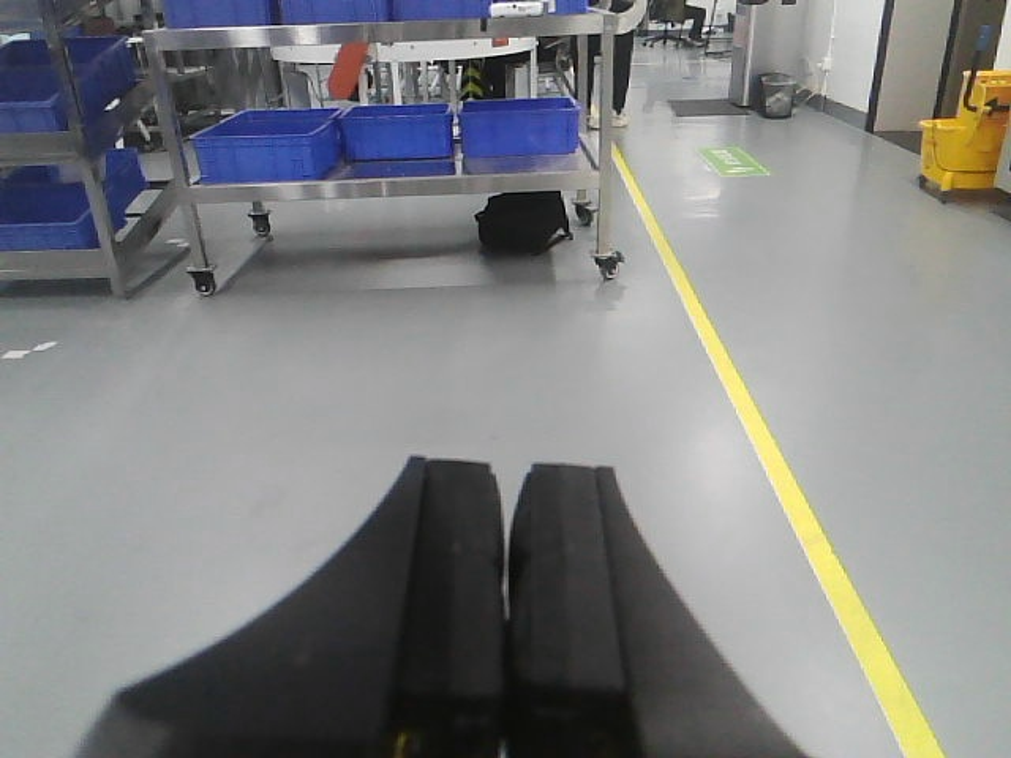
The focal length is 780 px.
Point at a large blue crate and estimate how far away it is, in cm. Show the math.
Position in the image: (258, 146)
Endpoints: (196, 149), (340, 142)
Size in pixels = sqrt((340 - 196)^2 + (149 - 142)^2) = 144 px
True size ≈ 48.4 cm
Depth = focal length * true size / size in pixels = 780 * 48.4 / 144 = 262.2 cm
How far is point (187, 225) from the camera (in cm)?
255.2
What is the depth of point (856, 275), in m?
2.691
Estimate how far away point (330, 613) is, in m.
0.083
